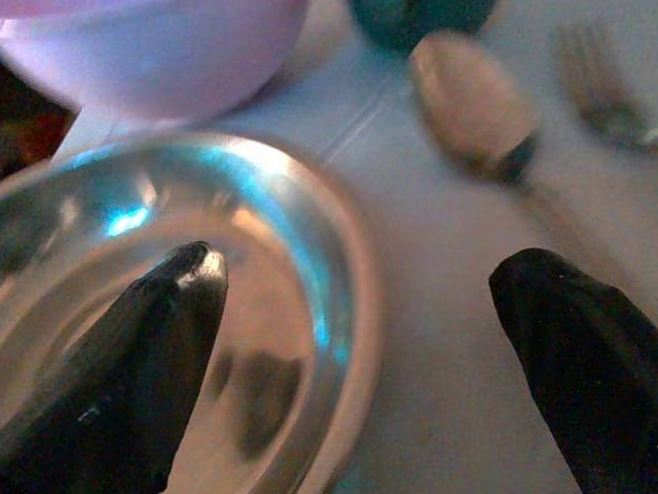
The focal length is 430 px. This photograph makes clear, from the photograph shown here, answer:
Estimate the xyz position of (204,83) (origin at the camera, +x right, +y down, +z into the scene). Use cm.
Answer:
(-5.2, -6.9, 17.5)

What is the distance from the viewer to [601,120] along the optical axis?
0.144 meters

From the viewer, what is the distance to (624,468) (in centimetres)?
6.4

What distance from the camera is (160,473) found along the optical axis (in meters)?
0.069

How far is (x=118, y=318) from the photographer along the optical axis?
2.67 inches

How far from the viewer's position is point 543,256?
0.088 m

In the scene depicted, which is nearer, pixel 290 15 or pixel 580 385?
pixel 580 385

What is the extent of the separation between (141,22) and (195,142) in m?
0.047

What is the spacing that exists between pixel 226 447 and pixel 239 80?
0.146 metres

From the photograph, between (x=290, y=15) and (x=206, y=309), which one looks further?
(x=290, y=15)

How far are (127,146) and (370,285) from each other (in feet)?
0.367

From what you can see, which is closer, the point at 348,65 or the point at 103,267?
the point at 103,267

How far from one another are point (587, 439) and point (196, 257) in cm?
7.9

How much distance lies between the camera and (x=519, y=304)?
0.283ft

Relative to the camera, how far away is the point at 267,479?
0.098m

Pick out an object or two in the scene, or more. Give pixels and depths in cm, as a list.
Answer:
- fork (611, 90): 15.3 cm
- lilac bowl (152, 45): 15.6 cm
- mug (419, 16): 16.1 cm

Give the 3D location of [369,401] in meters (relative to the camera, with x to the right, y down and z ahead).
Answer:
(0.009, 0.033, 0.091)

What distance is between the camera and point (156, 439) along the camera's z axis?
6.8cm
